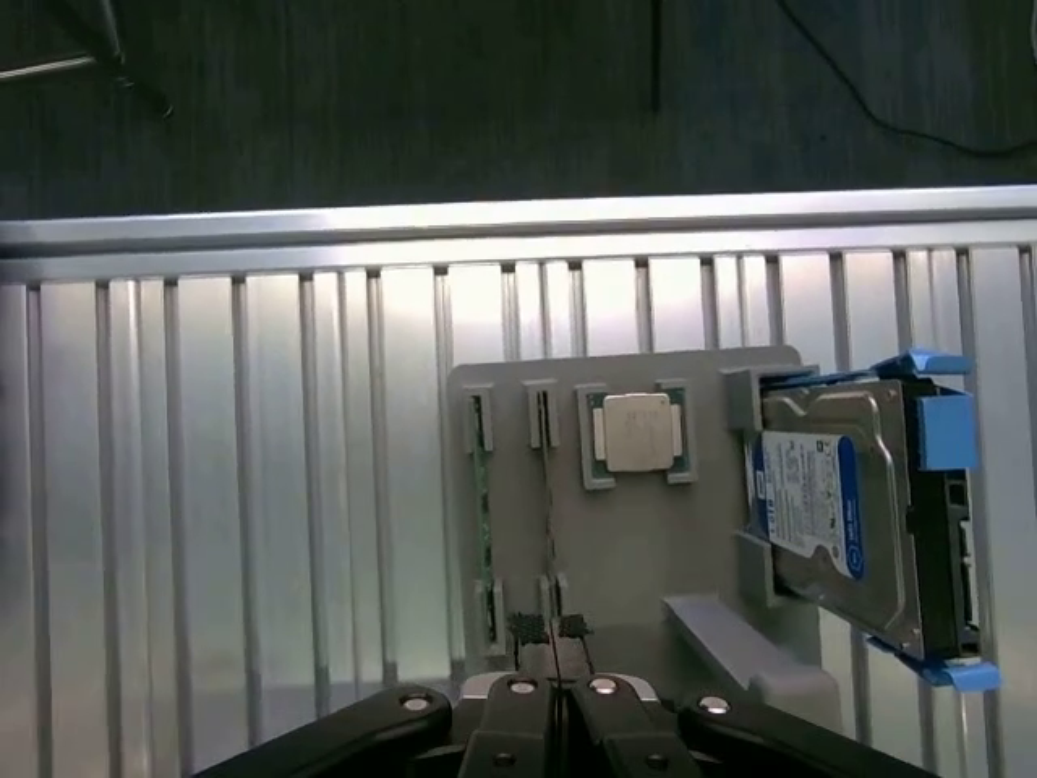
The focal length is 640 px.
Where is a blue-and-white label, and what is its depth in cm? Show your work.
Position in the image: (804, 474)
Opposite edges: (801, 433), (812, 554)
Size in pixels = √((812 - 801)² + (554 - 433)²) = 121 px
True size ≈ 5.7 cm
Depth = focal length × true size / size in pixels = 640 × 5.7 / 121 = 30.1 cm
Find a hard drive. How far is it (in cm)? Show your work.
Position in the image: (866, 527)
Opposite edges: (852, 382), (871, 636)
Size in pixels = √((871 - 852)² + (636 - 382)²) = 255 px
True size ≈ 10.2 cm
Depth = focal length × true size / size in pixels = 640 × 10.2 / 255 = 25.6 cm
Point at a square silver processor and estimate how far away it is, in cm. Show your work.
Position in the image: (635, 438)
Opposite edges: (595, 432), (678, 432)
Size in pixels = 678 - 595 = 83 px
True size ≈ 4.7 cm
Depth = focal length × true size / size in pixels = 640 × 4.7 / 83 = 36.2 cm
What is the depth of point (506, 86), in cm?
126.2
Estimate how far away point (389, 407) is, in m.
0.38
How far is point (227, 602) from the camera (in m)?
0.37
